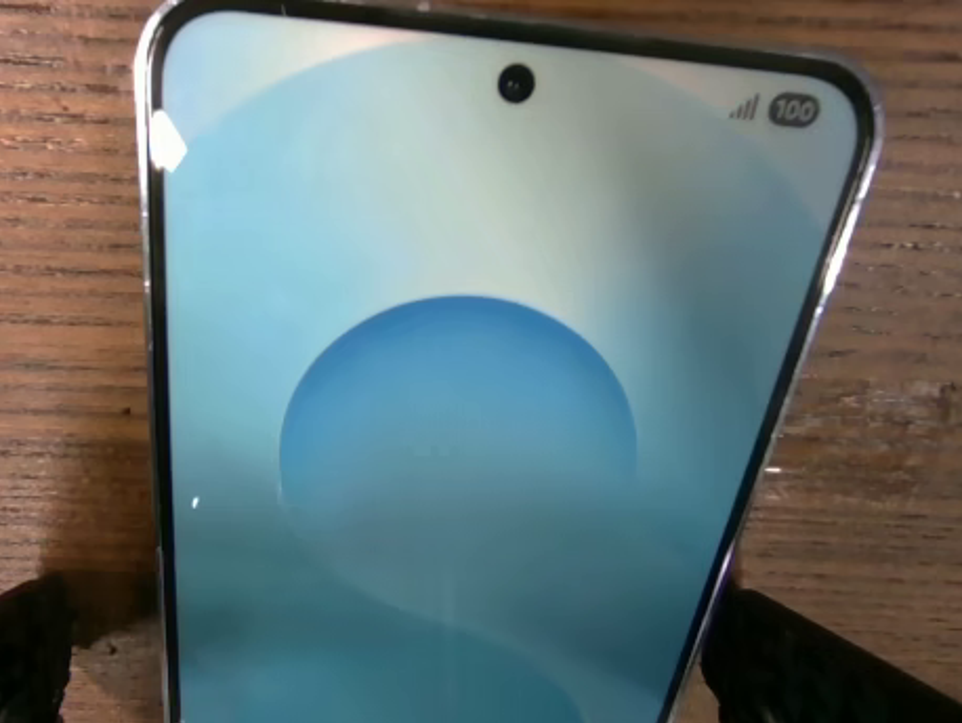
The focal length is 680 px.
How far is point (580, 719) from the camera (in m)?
0.10
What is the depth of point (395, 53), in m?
0.07
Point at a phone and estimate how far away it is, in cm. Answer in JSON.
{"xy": [498, 219], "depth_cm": 7.0}
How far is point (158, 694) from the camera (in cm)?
10.4
